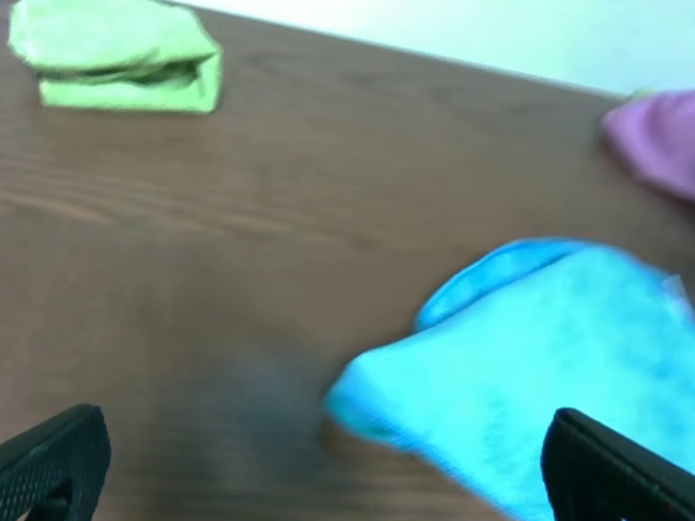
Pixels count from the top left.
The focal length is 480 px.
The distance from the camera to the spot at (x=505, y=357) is 29.4 cm.
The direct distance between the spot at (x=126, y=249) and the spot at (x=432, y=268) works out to 21.0 cm.
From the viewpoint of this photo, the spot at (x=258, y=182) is 36.0 cm away.
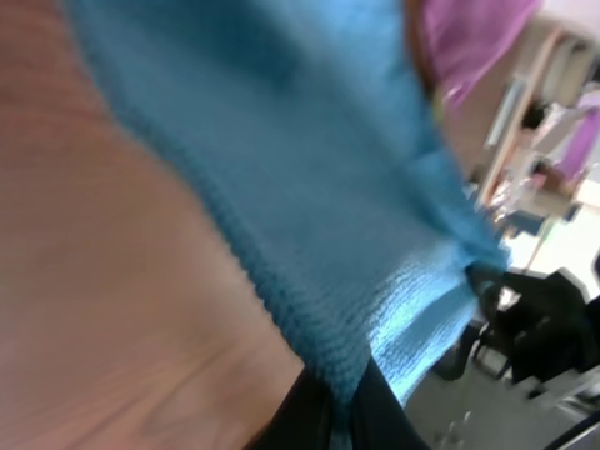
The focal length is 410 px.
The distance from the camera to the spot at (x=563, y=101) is 112.7 cm.
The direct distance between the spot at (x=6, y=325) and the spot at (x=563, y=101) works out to 136.4 cm.
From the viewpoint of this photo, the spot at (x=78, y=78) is 18.2 cm away.
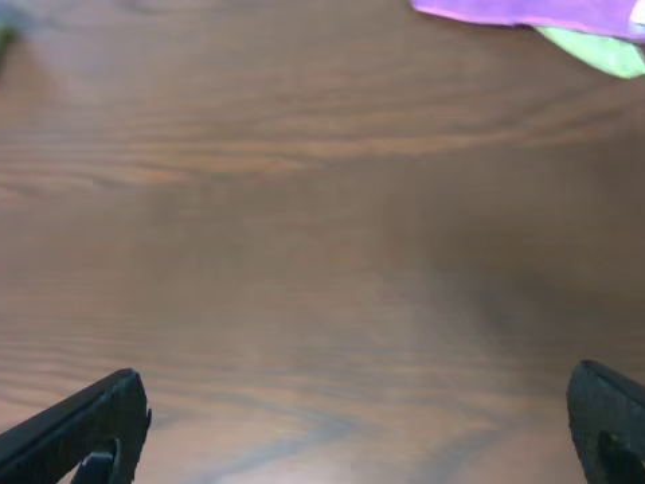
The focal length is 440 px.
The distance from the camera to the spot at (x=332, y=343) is 26.8 cm.
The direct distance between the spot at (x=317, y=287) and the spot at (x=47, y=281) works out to 22.5 cm.
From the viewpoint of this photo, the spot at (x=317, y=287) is 28.7 cm away.
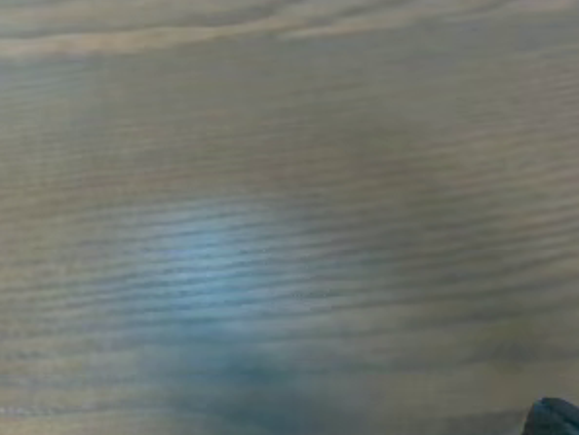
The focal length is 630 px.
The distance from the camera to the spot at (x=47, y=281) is 21.8 cm.
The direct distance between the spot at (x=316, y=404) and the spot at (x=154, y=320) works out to 6.0 cm.
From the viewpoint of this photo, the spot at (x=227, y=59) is 28.5 cm away.
